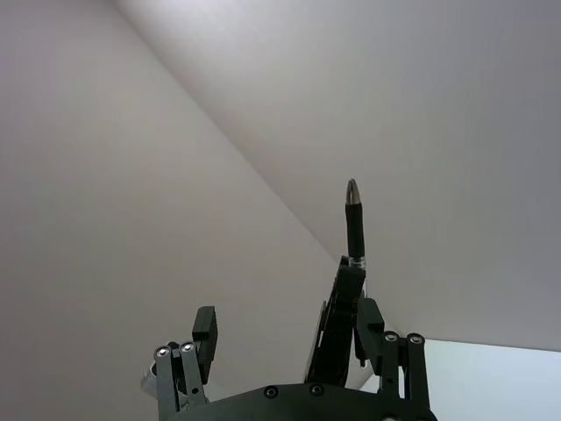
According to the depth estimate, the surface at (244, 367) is 758 mm from the camera.
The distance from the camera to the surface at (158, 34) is 837 mm.
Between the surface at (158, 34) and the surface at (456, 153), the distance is 754 mm.
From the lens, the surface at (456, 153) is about 416 mm away.
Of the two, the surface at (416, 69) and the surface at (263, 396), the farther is the surface at (416, 69).
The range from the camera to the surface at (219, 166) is 855 mm.
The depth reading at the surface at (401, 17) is 360 mm.
